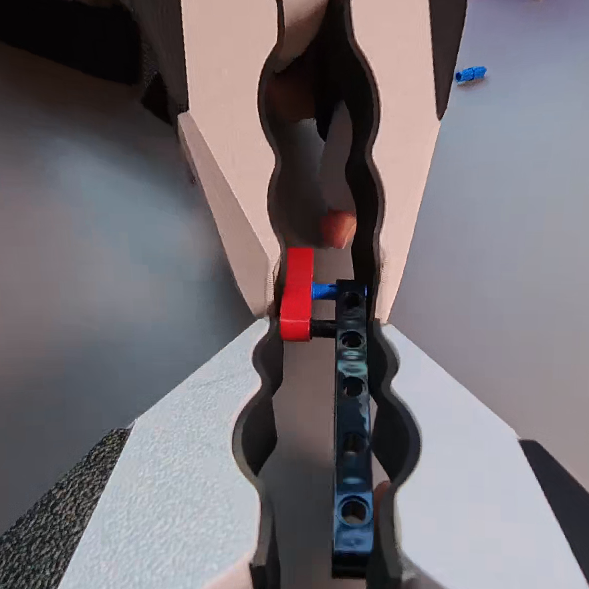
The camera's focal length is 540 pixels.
> Which is nearer to the camera, would you say: point (62, 553) or point (291, 226)?
[A] point (291, 226)
[B] point (62, 553)
[B] point (62, 553)
> Not the pixel distance, the real one: how far is point (291, 226) from point (165, 269)?
[A] 0.5 in
[B] 1.0 in
[C] 2.0 in
[D] 0.2 in
[C] 2.0 in
> From where the camera stands, is point (188, 581) or point (165, 269) closer?
[A] point (188, 581)
[B] point (165, 269)
[A] point (188, 581)
